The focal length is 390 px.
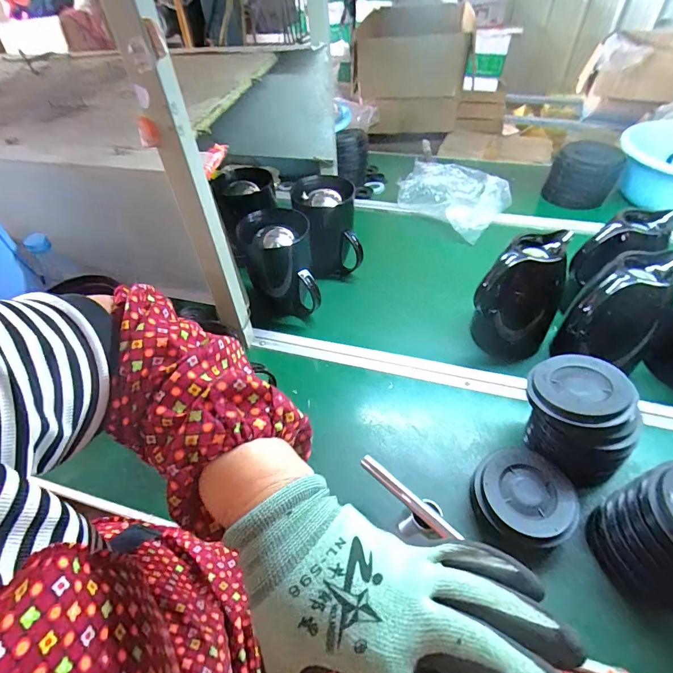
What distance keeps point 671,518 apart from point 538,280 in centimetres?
36.7

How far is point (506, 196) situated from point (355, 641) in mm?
1030

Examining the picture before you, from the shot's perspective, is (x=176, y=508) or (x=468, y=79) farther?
(x=468, y=79)

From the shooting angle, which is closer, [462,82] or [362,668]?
[362,668]

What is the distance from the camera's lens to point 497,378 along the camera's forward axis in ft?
2.176

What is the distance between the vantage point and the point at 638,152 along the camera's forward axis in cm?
105.8

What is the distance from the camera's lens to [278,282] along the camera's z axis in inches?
29.79

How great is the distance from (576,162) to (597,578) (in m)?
0.972

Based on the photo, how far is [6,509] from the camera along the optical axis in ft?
0.641

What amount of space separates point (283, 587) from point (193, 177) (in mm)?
494

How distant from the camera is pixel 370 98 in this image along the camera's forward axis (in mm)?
1535

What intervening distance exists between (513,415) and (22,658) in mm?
614

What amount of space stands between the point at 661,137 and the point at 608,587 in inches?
46.37

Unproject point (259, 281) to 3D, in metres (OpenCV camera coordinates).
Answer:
(-0.150, -0.106, 0.759)

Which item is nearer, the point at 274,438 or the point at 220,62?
the point at 274,438

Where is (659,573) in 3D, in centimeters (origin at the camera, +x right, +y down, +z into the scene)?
(36.5, 26.8, 44.2)

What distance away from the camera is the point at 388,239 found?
3.225ft

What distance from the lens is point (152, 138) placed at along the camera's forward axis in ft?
1.531

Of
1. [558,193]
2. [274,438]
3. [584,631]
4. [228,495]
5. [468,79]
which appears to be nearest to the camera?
[228,495]

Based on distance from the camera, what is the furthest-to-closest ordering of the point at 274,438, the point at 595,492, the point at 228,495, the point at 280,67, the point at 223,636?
1. the point at 280,67
2. the point at 595,492
3. the point at 223,636
4. the point at 274,438
5. the point at 228,495

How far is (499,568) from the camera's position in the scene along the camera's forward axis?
0.712ft

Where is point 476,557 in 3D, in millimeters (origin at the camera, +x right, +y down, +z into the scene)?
(79, 124, 220)

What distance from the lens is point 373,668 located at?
16.7 cm
